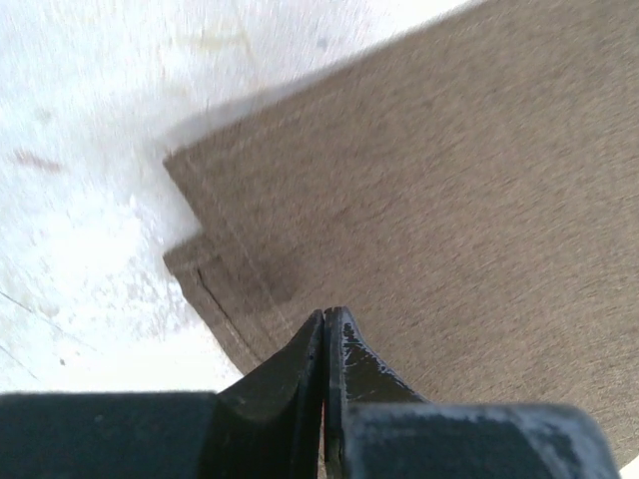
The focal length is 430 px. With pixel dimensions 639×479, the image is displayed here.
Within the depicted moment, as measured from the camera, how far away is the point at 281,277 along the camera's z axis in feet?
0.577

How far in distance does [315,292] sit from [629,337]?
0.626ft

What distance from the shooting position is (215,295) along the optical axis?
0.171 meters

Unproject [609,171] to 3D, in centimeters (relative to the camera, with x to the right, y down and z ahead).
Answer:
(14.6, -3.4, 20.3)

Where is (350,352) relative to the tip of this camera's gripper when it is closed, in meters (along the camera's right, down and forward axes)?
(0.003, 0.001, -0.044)

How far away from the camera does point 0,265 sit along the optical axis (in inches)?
5.98

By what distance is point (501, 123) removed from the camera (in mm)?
183

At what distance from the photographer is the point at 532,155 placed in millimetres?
191

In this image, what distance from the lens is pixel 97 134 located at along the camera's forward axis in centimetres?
14.9

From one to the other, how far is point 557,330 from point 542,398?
40 millimetres

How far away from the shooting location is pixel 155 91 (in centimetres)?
15.0

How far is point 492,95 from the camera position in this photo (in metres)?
0.179

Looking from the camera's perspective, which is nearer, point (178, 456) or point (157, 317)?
point (178, 456)

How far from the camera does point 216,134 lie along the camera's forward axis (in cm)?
15.8

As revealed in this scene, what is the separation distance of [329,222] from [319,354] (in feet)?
0.252

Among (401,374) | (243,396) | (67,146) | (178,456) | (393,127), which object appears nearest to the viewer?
(178,456)

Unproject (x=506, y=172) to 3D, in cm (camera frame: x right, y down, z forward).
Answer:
(8.6, -3.1, 18.9)

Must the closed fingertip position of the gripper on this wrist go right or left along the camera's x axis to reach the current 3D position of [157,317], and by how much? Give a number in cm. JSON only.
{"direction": "left", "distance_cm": 6.6}

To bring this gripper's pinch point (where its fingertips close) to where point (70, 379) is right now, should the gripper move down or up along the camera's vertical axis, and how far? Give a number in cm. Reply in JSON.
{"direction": "down", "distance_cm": 2.6}

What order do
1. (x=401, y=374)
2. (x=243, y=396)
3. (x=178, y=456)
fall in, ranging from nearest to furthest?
(x=178, y=456)
(x=243, y=396)
(x=401, y=374)

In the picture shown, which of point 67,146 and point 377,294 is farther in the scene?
point 377,294

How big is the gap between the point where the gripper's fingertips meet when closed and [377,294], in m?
0.044

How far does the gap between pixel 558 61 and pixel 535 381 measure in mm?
161

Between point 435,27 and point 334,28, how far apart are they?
0.042 m

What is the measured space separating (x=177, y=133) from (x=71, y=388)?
0.103 metres

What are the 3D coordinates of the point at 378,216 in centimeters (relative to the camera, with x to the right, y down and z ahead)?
(2.5, -1.0, 17.9)

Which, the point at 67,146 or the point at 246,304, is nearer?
the point at 67,146
